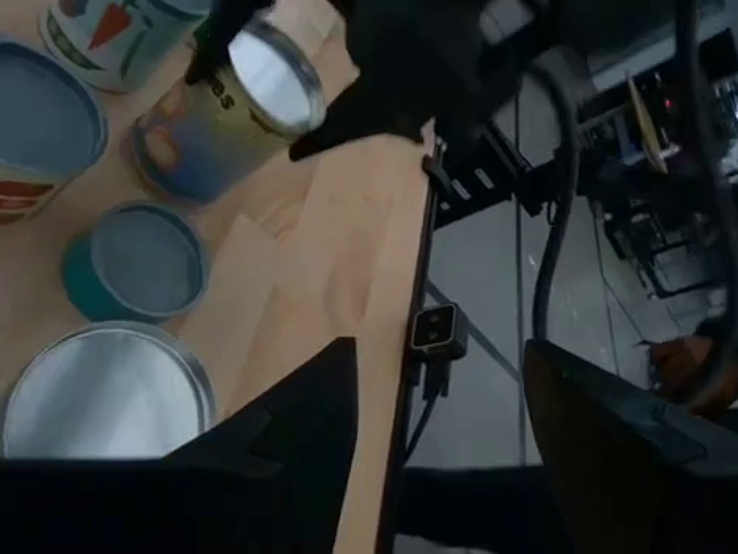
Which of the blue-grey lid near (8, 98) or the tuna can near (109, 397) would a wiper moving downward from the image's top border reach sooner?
the blue-grey lid
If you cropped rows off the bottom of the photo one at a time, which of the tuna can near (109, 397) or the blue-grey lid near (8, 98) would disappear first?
the tuna can
